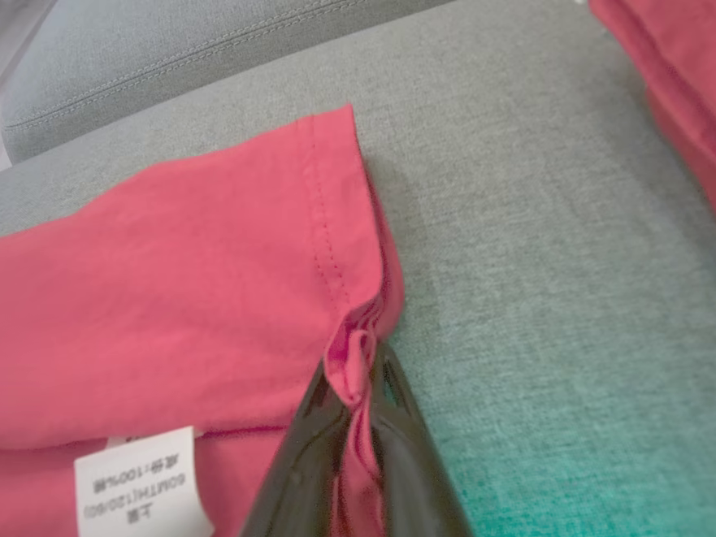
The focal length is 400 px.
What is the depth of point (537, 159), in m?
0.121
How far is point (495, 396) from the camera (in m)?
0.091
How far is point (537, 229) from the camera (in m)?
0.109
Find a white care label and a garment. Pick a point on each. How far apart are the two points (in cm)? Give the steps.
White care label: pixel (141, 500), depth ≈ 8.1 cm
Garment: pixel (158, 268), depth ≈ 12.2 cm
Difference in the image plane ≈ 5.6 cm
Depth difference = 12.2 - 8.1 = 4.1 cm
Straight-line distance = sqrt(difference in the image plane^2 + depth difference^2) = sqrt(5.6^2 + 4.1^2) = 6.9 cm
